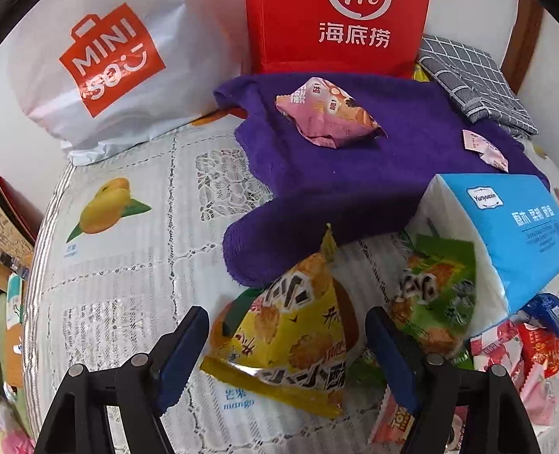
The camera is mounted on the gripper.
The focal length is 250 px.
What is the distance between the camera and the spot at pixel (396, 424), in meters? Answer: ~0.08 meters.
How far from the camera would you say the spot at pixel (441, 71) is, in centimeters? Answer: ~25 centimeters.
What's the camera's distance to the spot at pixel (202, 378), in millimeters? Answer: ~106 millimeters.
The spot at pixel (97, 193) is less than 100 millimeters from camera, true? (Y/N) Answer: N.
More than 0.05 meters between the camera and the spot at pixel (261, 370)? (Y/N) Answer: Y.
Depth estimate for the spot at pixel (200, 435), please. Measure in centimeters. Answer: ~9 centimeters.
